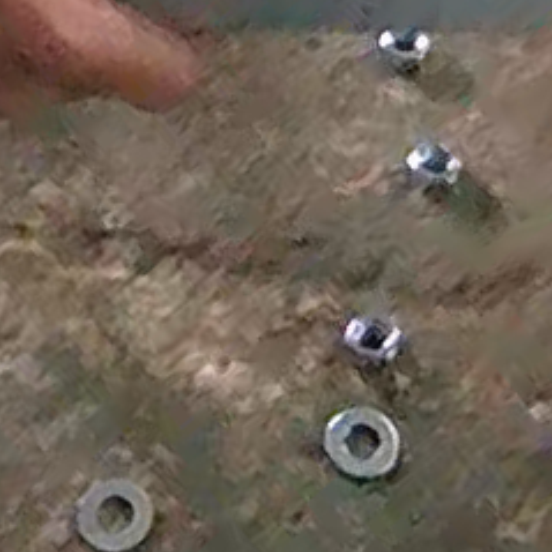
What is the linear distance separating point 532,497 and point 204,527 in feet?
0.375

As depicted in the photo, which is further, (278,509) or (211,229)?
(211,229)

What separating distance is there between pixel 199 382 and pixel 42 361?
0.192 ft

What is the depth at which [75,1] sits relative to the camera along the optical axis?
33.7cm

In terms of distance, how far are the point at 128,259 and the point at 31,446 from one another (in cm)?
8.2

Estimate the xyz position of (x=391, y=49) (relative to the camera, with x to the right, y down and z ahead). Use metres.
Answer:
(0.048, -0.094, 0.540)

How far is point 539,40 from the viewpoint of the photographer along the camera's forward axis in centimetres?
55.2

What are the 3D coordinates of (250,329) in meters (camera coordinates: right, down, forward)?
(-0.009, 0.020, 0.484)

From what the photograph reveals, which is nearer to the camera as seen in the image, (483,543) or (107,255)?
(483,543)

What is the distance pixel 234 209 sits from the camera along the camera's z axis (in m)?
0.511

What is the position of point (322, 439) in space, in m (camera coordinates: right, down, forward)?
(0.016, 0.058, 0.465)

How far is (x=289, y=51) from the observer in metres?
0.540

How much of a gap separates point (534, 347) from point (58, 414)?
17.6cm

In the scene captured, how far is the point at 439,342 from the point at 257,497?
9.0cm

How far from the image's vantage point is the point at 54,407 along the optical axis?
0.468 m

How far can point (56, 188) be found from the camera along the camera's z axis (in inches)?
20.10

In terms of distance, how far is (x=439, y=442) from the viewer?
46.7 centimetres

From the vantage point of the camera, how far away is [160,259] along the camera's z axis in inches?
19.60

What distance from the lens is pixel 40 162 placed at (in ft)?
1.682

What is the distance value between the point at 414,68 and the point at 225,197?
0.098 metres

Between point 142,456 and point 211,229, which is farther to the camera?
point 211,229
